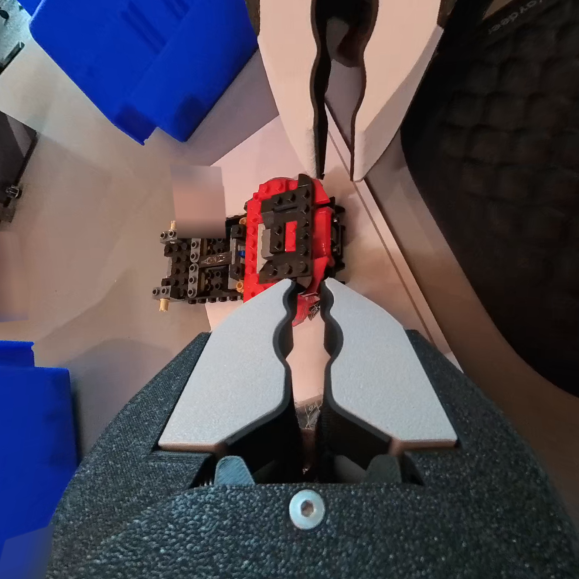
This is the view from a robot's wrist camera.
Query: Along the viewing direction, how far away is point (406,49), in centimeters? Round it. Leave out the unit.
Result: 11
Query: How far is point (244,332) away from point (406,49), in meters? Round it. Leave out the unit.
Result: 0.11
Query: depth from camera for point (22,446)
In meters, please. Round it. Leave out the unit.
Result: 0.20
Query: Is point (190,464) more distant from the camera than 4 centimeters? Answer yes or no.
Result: Yes.
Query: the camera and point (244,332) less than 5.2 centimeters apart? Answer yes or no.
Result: No.
